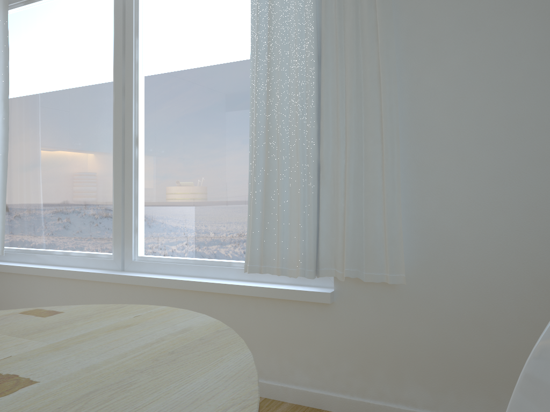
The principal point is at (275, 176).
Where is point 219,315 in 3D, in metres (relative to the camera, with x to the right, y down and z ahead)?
(-0.29, 0.72, 2.47)

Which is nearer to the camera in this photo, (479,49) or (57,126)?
(479,49)

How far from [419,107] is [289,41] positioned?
68 centimetres

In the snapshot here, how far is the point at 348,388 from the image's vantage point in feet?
7.03

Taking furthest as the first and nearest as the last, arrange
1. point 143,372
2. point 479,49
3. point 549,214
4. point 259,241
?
point 259,241, point 479,49, point 549,214, point 143,372

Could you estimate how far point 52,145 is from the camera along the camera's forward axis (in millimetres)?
3235

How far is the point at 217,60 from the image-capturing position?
104 inches

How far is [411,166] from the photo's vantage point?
205 centimetres

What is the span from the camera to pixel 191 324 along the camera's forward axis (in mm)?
944

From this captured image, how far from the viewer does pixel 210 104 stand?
2653mm

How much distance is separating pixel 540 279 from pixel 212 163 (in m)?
1.65

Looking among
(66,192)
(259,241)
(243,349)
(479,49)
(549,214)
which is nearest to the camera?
(243,349)

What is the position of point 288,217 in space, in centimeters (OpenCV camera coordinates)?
(6, 19, 219)

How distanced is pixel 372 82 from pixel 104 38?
1.86m

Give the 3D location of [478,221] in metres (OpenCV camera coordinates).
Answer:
(0.82, 0.18, 1.92)

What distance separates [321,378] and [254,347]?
37 cm

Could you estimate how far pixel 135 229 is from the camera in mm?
2852

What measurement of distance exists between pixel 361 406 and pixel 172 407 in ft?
5.84

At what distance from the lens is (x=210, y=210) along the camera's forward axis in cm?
263

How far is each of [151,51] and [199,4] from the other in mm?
416

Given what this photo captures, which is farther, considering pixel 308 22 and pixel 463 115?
pixel 308 22

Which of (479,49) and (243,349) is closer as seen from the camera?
(243,349)

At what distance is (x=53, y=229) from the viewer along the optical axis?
320cm
